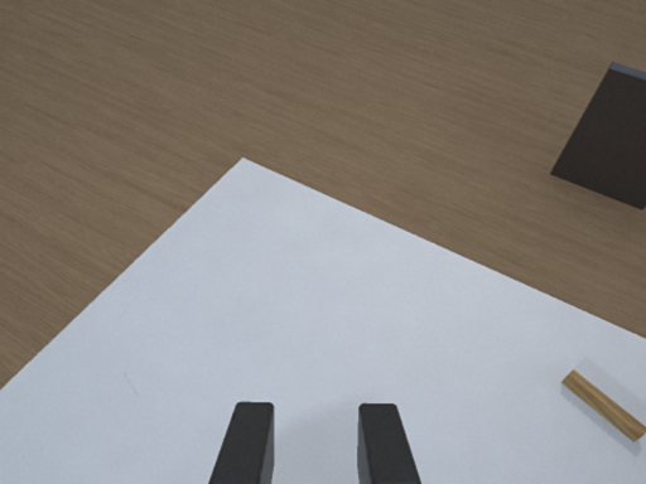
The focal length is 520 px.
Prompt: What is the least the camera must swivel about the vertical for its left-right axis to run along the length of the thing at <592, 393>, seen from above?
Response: 47°.

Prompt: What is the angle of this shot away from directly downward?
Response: 40°.

